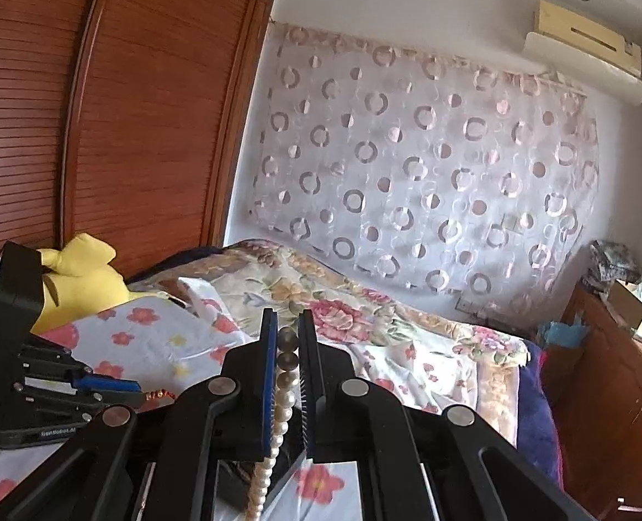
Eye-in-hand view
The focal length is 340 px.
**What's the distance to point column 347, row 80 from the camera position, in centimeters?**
Approximately 196.7 cm

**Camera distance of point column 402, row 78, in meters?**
Approximately 1.847 m

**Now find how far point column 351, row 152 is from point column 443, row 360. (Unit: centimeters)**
Approximately 143.9 cm

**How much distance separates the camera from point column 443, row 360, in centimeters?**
Approximately 111.2 cm

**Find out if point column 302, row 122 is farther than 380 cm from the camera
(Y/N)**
N

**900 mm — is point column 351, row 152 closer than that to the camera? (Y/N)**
N

